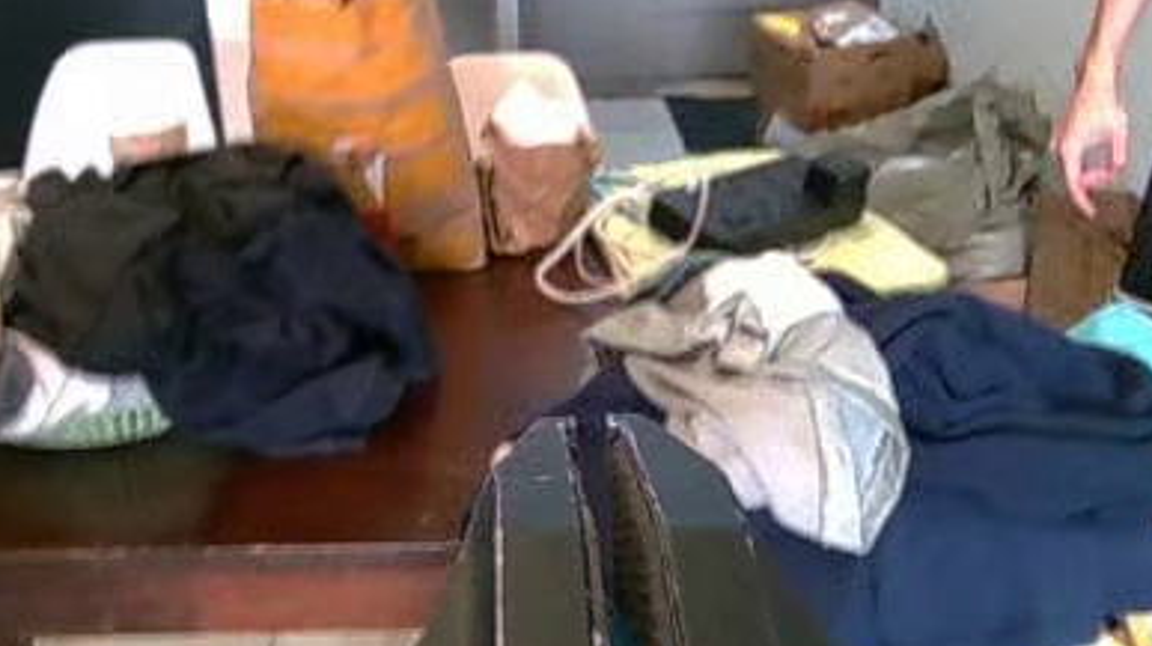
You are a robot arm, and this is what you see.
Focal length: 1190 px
### Would you mind estimating how wide the garment at (218, 275) is?
A: 27 cm
B: 51 cm
A

### If I'm looking through this camera, how far away is the navy cloth at (1025, 534)?
A: 37 cm
B: 64 cm
C: 108 cm
B

### The garment at (218, 275) — depth?
A: 77 cm
B: 40 cm
A

